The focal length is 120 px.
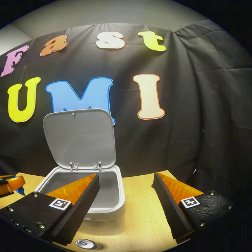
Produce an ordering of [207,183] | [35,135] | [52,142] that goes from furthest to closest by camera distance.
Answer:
[207,183], [35,135], [52,142]

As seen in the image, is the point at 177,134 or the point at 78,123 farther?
the point at 177,134

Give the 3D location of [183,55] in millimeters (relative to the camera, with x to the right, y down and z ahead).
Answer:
(421, -601, 597)

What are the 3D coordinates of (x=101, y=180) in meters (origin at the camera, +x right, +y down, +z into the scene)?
(-0.075, 0.183, 0.296)

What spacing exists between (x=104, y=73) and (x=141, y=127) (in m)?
0.39

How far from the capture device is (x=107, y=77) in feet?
1.77

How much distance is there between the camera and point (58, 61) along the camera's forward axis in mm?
462

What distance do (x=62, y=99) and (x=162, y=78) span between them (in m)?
0.58

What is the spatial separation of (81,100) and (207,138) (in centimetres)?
79.6

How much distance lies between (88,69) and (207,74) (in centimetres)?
74.1

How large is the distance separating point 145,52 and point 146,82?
260 mm

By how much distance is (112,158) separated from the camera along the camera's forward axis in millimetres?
295

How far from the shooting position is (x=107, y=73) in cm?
53.8

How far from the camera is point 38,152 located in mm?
481

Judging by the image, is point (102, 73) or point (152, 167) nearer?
point (102, 73)

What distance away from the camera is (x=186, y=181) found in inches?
28.01

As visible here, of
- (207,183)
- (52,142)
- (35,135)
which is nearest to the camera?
(52,142)

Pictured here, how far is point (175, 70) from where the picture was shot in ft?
2.01

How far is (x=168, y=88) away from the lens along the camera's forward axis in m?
0.62

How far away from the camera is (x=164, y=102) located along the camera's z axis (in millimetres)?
625

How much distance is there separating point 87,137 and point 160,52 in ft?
2.54

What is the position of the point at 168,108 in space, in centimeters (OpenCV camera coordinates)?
(25.2, -11.9, 63.5)

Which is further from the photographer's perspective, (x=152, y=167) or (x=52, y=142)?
(x=152, y=167)
